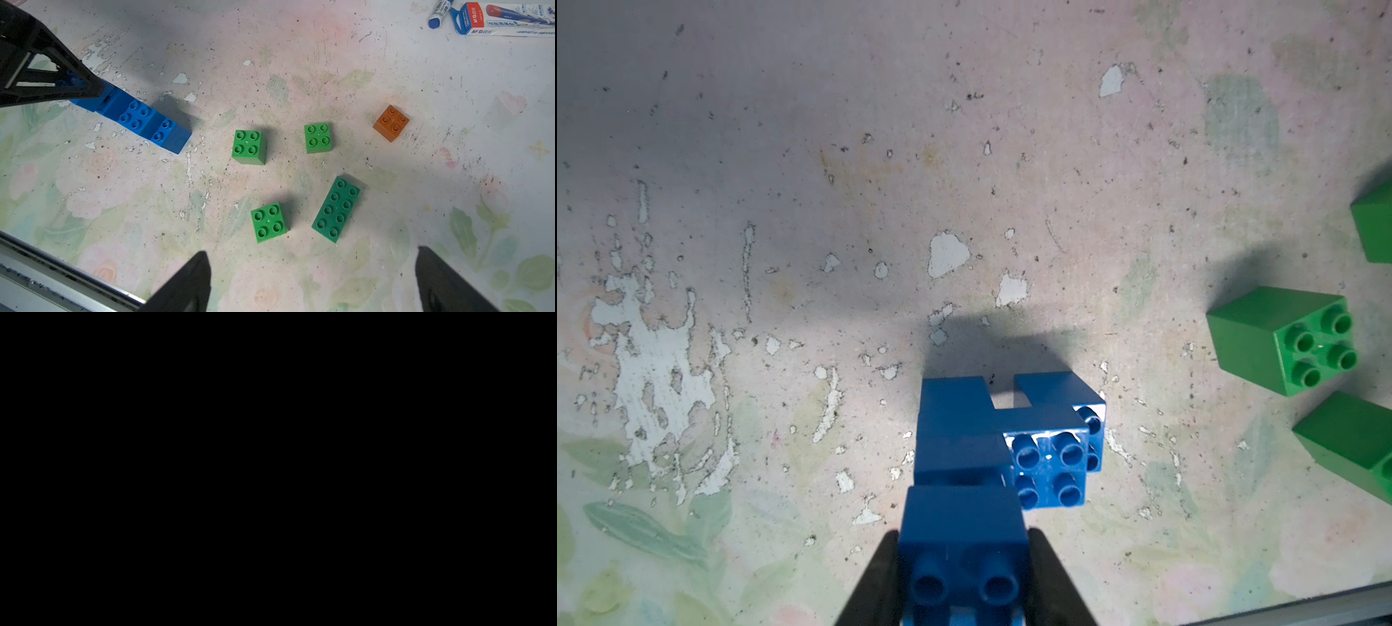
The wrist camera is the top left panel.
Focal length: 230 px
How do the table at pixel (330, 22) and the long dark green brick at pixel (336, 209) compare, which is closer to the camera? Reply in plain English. Of the table at pixel (330, 22) and the long dark green brick at pixel (336, 209), the one in front from the camera's view is the long dark green brick.
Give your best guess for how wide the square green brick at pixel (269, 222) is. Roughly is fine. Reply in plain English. The real-world width of the square green brick at pixel (269, 222) is close to 32 mm.
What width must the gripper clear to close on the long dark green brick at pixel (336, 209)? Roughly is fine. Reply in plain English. The true width of the long dark green brick at pixel (336, 209) is 32 mm.
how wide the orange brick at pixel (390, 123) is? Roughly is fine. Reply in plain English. Width-wise, the orange brick at pixel (390, 123) comes in at 31 mm.
